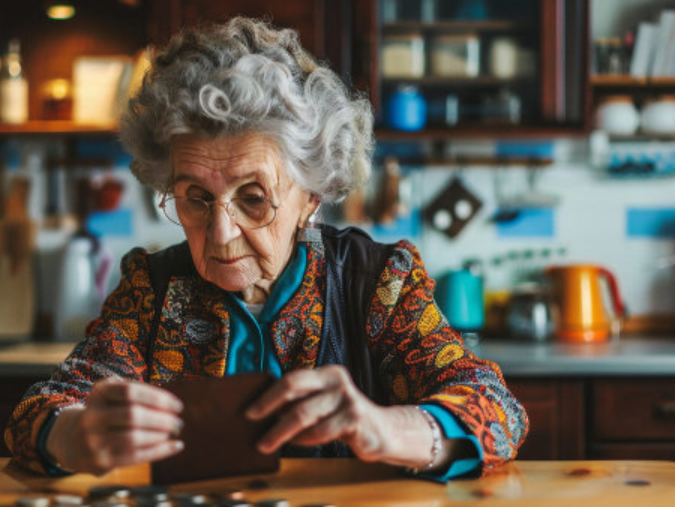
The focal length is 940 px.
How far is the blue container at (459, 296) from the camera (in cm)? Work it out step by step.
Endpoints: (461, 268), (461, 332)
Actual size ~ 21.1 cm
Size in pixels = 332 - 268 = 64 px
Depth = focal length * actual size / size in pixels = 940 * 21.1 / 64 = 309.9 cm
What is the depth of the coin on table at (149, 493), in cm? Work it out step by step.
Endpoints: (131, 492), (167, 494)
Actual size ~ 4.6 cm
Size in pixels = sqrt((167 - 131)**2 + (494 - 492)**2) = 36 px
Depth = focal length * actual size / size in pixels = 940 * 4.6 / 36 = 120.1 cm
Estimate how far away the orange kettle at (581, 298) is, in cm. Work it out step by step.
Endpoints: (552, 303), (624, 303)
Actual size ~ 24.3 cm
Size in pixels = 624 - 552 = 72 px
Depth = focal length * actual size / size in pixels = 940 * 24.3 / 72 = 317.2 cm
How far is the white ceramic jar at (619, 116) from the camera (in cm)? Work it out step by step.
Endpoints: (594, 116), (639, 116)
Actual size ~ 15.3 cm
Size in pixels = 639 - 594 = 45 px
Depth = focal length * actual size / size in pixels = 940 * 15.3 / 45 = 319.6 cm
